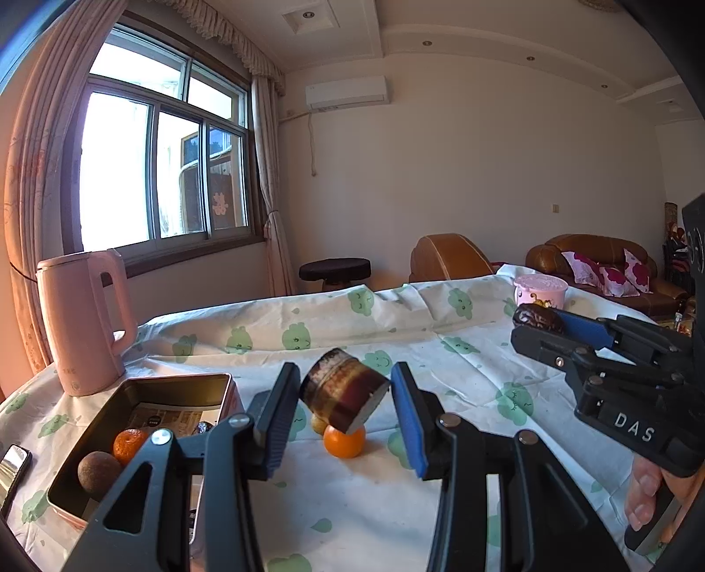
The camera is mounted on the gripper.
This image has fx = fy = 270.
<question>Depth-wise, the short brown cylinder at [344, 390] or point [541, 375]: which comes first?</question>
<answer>The short brown cylinder at [344, 390], I think.</answer>
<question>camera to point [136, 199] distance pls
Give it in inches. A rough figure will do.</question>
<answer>That's 41 in.</answer>
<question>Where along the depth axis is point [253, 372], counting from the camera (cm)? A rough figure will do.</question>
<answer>I'd say 34 cm.</answer>
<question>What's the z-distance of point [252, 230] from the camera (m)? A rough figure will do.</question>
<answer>It's 2.21 m away.</answer>
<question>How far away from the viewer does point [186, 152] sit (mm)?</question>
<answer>1399 mm, roughly.</answer>
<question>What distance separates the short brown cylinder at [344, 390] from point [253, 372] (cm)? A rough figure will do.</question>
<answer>~27 cm</answer>
